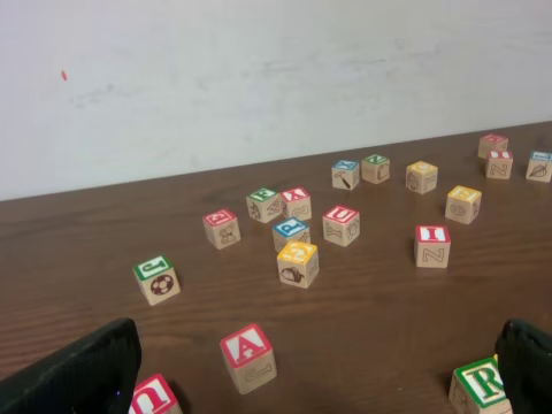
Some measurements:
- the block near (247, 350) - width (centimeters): 3.2
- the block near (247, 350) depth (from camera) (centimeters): 26.1
